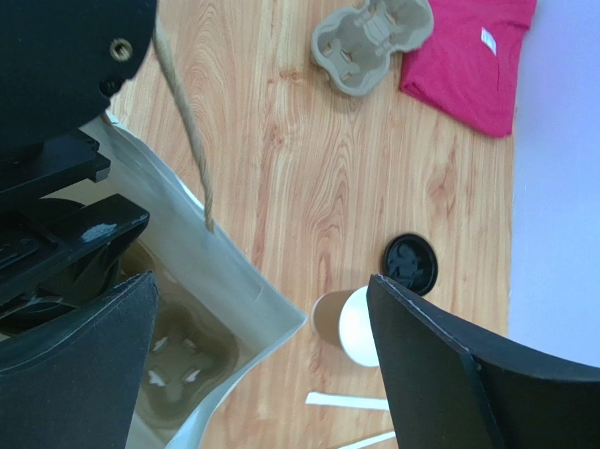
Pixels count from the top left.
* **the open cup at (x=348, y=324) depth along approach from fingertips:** 13.9cm.
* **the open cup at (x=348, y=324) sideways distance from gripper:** 9.1cm to the right.
